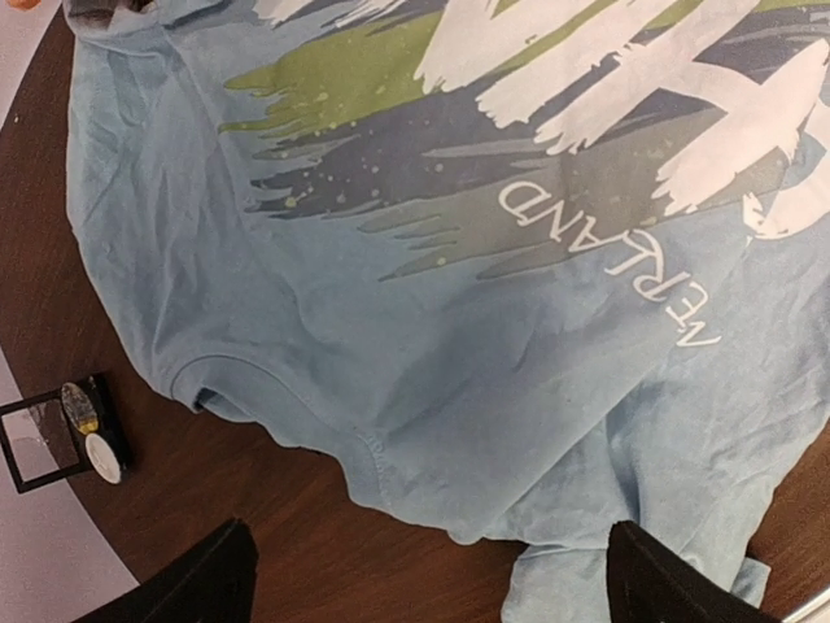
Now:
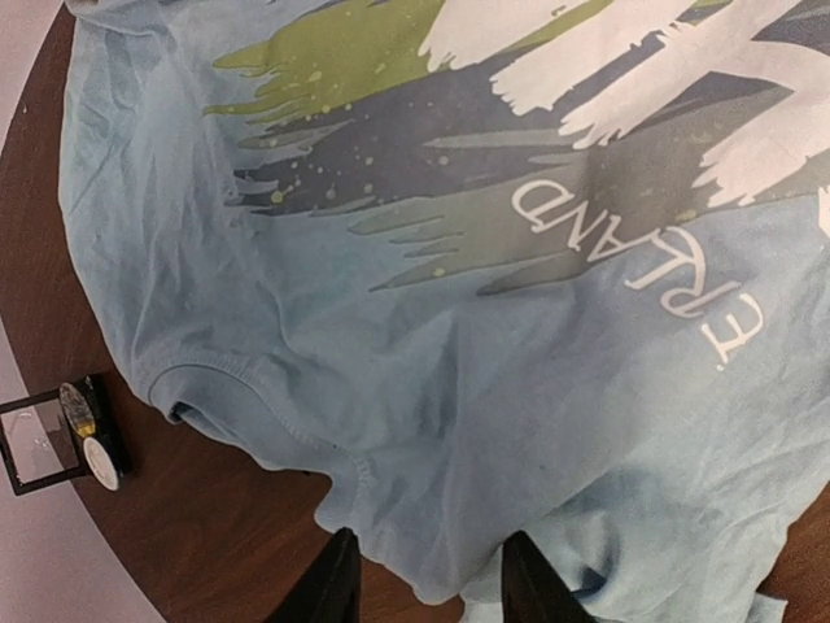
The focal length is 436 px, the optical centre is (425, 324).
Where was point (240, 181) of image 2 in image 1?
[256, 189]
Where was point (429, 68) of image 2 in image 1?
[424, 90]
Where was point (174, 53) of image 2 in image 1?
[180, 74]
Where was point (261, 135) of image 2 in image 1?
[273, 148]
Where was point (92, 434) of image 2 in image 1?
[95, 430]
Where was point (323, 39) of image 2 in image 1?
[327, 64]
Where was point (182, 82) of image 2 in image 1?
[191, 97]
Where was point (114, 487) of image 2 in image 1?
[116, 480]
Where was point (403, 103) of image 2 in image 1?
[400, 123]
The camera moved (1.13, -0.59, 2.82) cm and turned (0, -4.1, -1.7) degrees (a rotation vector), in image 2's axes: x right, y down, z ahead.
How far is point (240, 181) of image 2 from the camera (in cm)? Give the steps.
Match in image 1: (256, 189)
Lens distortion: too large to triangulate
Depth ≈ 15.8 cm
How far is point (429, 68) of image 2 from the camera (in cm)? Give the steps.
Match in image 1: (424, 90)
Lens distortion: too large to triangulate
Depth ≈ 13.0 cm
